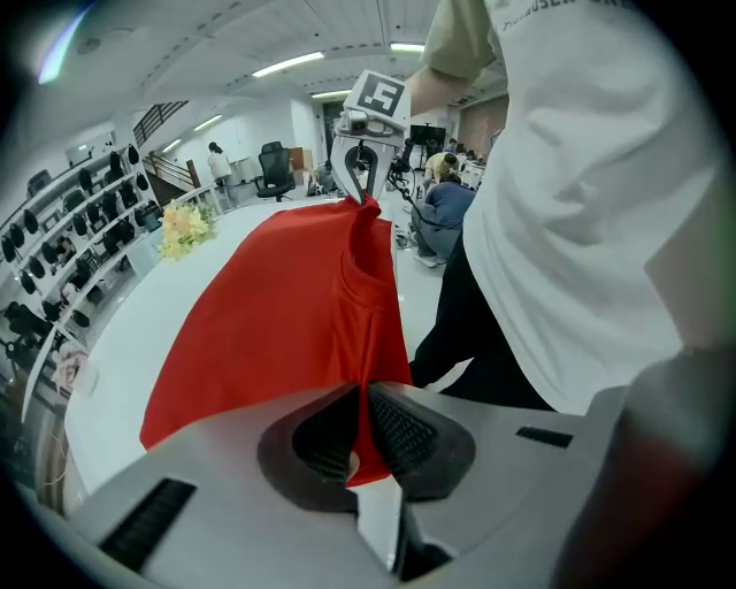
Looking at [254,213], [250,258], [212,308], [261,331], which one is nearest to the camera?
[261,331]

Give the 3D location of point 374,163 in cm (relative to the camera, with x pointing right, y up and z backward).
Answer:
(1.5, 20.2, -23.0)

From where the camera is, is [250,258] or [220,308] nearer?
[220,308]

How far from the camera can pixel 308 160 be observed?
4049 mm

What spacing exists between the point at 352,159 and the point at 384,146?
5.5 centimetres

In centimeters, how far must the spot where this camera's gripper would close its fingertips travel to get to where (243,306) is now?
19.2

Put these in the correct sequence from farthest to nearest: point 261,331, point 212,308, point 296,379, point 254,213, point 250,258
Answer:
point 254,213, point 250,258, point 212,308, point 261,331, point 296,379

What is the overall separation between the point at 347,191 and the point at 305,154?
5377 mm

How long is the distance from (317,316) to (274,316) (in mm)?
46

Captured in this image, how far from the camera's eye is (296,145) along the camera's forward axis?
3562 millimetres

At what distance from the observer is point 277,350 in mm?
145

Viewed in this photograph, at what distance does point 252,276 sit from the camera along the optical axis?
224 millimetres

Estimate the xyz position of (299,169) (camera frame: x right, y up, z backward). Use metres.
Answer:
(-1.732, 3.312, -3.847)

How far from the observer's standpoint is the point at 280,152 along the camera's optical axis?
6.671ft

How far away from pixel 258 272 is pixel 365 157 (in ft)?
0.83

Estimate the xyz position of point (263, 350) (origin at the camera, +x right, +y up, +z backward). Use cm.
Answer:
(-9.5, -5.3, -14.5)

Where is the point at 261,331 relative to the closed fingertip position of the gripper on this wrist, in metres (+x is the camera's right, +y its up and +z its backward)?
(-0.111, 0.016, -0.046)

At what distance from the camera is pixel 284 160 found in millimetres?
2115

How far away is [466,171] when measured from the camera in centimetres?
274.1

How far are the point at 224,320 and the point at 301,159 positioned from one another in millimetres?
5297

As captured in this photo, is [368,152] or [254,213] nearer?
[368,152]

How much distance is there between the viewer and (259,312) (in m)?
0.17

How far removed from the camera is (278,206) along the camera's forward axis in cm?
47.5

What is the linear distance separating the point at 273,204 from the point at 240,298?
1.458ft

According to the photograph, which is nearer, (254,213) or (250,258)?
(250,258)
